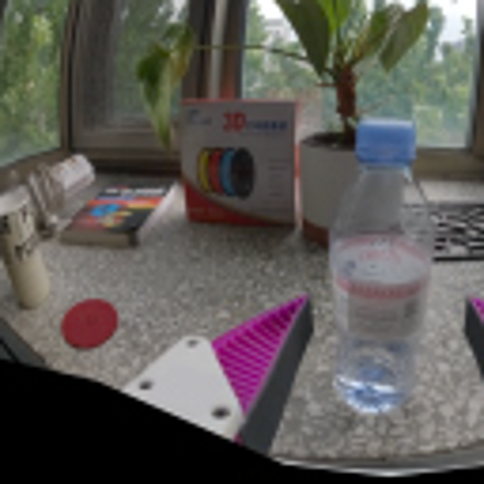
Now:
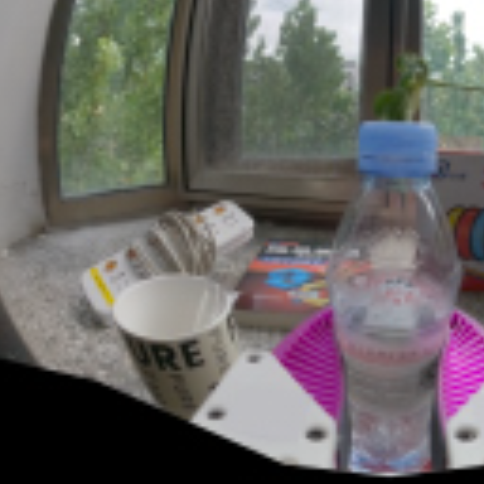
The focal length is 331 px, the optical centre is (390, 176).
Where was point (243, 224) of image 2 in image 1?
[86, 170]
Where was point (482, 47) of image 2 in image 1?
hidden
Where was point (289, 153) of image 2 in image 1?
[142, 111]
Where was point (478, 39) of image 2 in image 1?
out of view
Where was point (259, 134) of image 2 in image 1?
[122, 96]
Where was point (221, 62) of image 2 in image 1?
[99, 37]
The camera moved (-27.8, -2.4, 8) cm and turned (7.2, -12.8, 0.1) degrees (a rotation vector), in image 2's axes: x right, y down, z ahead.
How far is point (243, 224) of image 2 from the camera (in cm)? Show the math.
Same point in image 1: (86, 170)
Lens distortion: too large to triangulate
Depth by eye ≈ 49.1 cm
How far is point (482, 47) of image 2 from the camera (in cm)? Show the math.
Same point in image 1: hidden, so can't triangulate
Depth by eye ≈ 75.2 cm
